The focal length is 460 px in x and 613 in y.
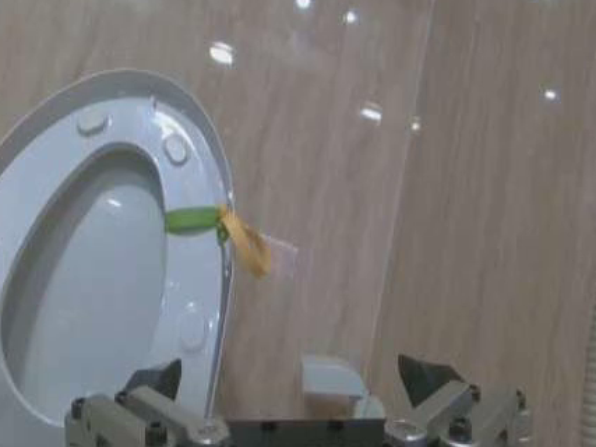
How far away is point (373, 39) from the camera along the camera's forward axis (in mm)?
1015

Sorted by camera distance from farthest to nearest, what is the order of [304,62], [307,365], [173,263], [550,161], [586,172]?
[304,62] > [307,365] > [173,263] > [550,161] > [586,172]

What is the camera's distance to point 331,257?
0.98 metres

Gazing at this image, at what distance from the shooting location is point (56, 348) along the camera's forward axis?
620 millimetres

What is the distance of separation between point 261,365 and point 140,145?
0.46m

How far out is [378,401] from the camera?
2.833 ft

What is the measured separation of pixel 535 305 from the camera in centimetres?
47.7

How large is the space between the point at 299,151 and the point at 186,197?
1.287 ft

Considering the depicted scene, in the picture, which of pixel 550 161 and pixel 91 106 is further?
pixel 91 106

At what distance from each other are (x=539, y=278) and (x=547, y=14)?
25.9 centimetres

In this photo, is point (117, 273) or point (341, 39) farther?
point (341, 39)

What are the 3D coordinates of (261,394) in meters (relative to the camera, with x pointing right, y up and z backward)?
(-0.078, -0.272, -0.953)

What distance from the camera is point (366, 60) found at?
3.314 feet

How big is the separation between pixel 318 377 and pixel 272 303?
0.17 metres

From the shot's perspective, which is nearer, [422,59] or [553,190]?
[553,190]

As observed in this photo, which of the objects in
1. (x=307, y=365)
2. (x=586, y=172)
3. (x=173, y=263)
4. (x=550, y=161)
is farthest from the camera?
(x=307, y=365)

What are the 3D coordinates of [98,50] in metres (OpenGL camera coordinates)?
(-0.426, 0.275, -0.945)

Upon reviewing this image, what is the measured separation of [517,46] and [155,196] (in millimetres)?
536

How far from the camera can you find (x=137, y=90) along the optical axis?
702 mm

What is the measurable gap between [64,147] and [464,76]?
0.65 m

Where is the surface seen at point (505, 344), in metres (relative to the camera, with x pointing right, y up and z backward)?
(0.230, -0.101, -0.512)

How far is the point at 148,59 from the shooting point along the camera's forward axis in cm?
95.3

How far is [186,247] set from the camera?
619 mm
